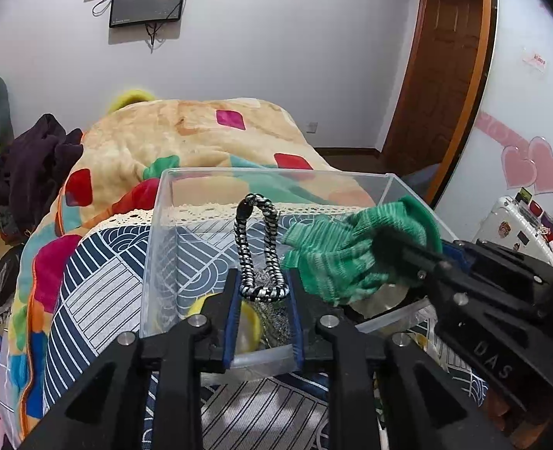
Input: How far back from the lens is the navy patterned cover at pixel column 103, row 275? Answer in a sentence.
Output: The photo places the navy patterned cover at pixel column 103, row 275 at a depth of 16.7cm.
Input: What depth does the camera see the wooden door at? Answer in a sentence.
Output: The photo places the wooden door at a depth of 127.8cm.
